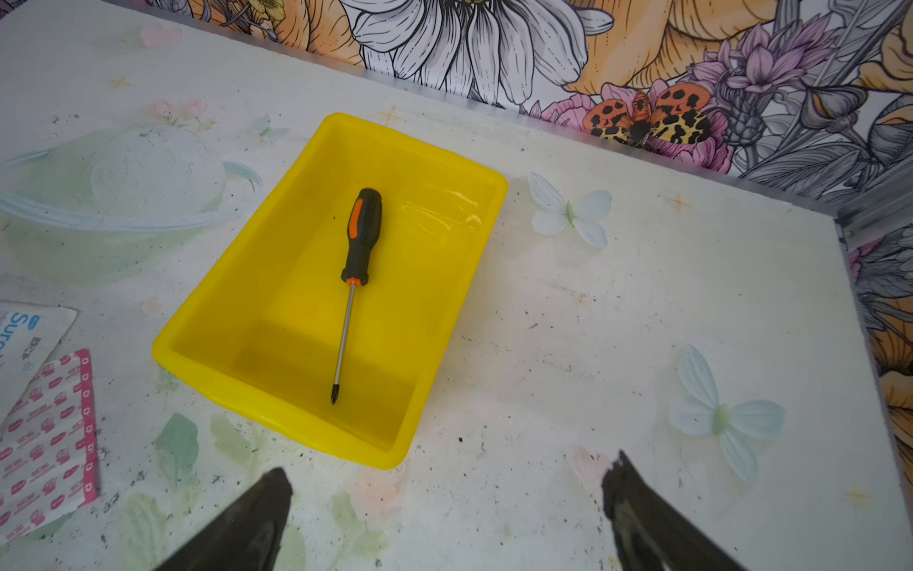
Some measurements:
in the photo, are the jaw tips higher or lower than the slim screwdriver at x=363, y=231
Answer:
Lower
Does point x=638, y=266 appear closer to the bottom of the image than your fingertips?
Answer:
No
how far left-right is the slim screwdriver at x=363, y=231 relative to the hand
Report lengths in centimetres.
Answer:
Left by 8 centimetres
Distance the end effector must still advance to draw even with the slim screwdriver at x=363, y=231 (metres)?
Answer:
0.24 metres
